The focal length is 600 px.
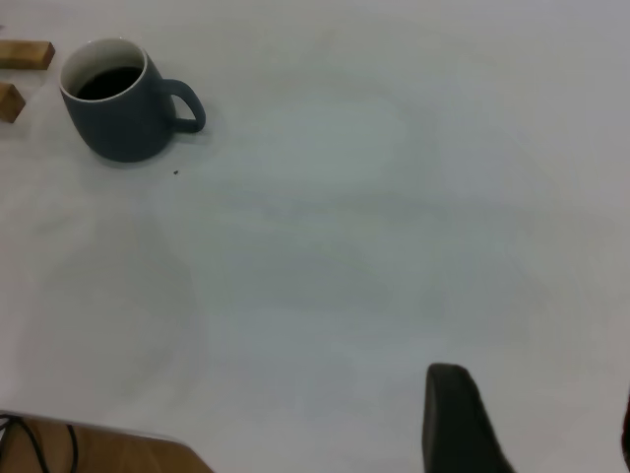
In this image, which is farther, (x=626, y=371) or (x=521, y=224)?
(x=521, y=224)

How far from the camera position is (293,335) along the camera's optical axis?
0.508m

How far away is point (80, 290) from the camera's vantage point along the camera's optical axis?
53.8 cm

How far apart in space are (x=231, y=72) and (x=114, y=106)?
0.166 m

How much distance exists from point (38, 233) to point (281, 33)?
34.1cm

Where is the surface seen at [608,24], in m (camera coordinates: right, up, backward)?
(0.333, 0.242, -0.672)

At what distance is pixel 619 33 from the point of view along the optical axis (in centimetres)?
66.4

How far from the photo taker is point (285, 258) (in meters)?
0.544

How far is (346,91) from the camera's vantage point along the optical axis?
640mm

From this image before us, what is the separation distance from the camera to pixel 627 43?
656 mm

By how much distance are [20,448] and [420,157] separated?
1.452ft

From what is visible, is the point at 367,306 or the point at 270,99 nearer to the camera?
the point at 367,306

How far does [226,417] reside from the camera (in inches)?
18.78

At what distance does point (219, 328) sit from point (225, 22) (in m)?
0.379

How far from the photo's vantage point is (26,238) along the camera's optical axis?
1.859ft

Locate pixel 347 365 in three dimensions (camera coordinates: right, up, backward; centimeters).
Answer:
(3.2, -10.2, -49.3)

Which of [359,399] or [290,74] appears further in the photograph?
[290,74]
